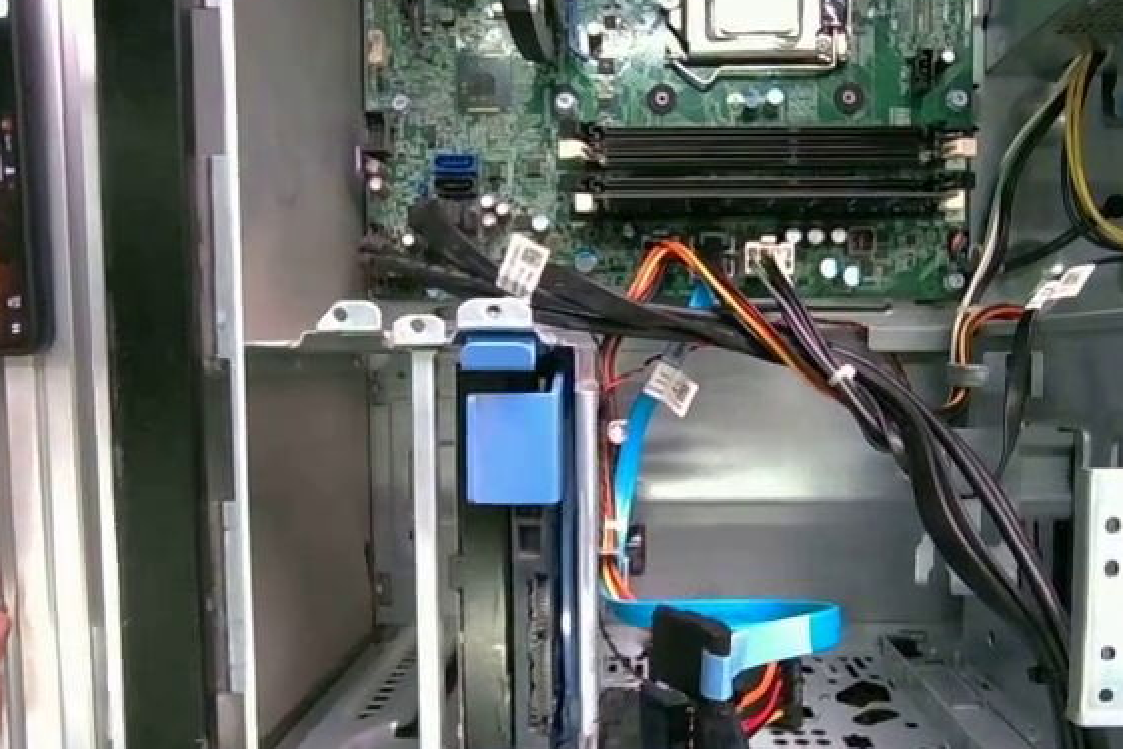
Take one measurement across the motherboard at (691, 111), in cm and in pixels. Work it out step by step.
Real size ≈ 24.0 cm
Edges: (367, 111), (971, 111)
Size in pixels = 971 - 367 = 604 px
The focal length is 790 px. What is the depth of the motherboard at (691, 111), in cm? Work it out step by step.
Distance from the camera = focal length · real size / size in pixels = 790 · 24.0 / 604 = 31.4 cm
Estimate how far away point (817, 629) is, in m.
0.171
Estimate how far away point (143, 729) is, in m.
0.174
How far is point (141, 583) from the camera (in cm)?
17.2
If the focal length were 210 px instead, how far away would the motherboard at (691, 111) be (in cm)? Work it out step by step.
Distance from the camera = focal length · real size / size in pixels = 210 · 24.0 / 604 = 8.3 cm
